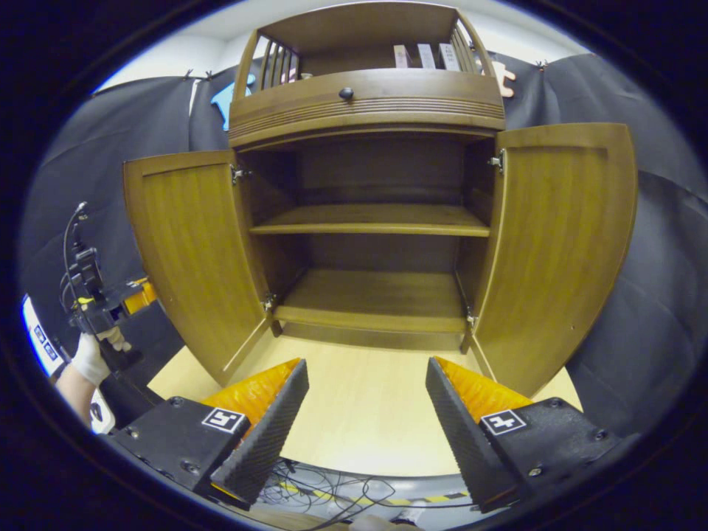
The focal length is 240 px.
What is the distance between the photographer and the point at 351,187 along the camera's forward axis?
0.727 m

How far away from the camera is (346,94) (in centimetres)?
32.8

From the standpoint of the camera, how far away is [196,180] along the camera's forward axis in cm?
35.8

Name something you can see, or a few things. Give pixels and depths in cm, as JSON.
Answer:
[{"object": "knobbed drawer", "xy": [346, 94], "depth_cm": 32.8}, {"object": "table", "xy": [366, 398], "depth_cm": 45.8}]

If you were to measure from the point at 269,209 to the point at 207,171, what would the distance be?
24.3 cm

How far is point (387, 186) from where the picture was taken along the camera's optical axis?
70.0cm

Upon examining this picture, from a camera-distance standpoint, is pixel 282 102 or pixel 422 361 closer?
pixel 282 102

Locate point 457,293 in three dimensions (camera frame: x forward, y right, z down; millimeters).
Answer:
(685, 326, 98)

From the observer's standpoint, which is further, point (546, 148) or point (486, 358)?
point (486, 358)

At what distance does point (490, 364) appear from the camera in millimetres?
401

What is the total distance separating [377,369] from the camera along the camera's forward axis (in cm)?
55.0

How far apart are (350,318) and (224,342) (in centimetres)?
33.2

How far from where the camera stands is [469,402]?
0.269ft

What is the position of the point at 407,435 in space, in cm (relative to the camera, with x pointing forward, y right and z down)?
(35.0, 10.2, 39.3)

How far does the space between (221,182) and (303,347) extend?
1.764 feet

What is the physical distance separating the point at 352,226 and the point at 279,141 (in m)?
0.265

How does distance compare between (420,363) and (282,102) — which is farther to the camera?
(420,363)

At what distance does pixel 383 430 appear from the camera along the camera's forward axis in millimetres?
370
